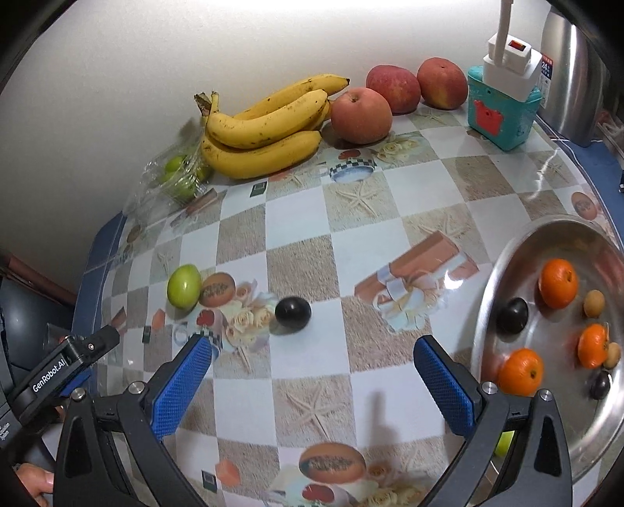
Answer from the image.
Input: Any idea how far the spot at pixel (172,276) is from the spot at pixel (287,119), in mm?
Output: 218
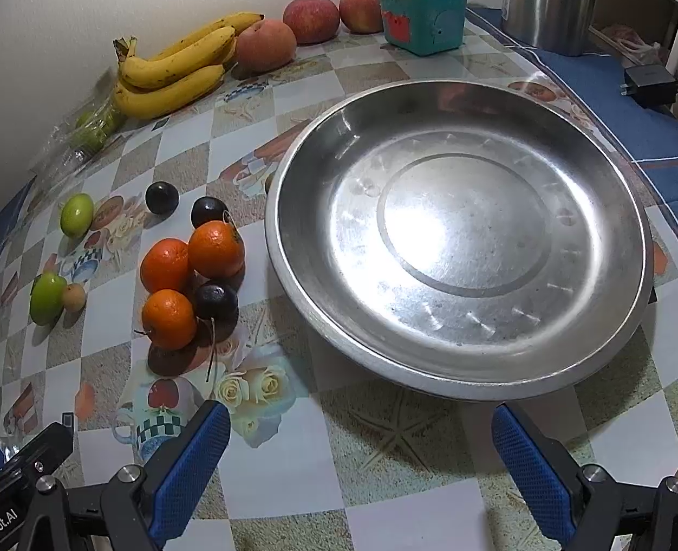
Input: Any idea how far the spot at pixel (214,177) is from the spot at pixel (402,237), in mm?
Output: 169
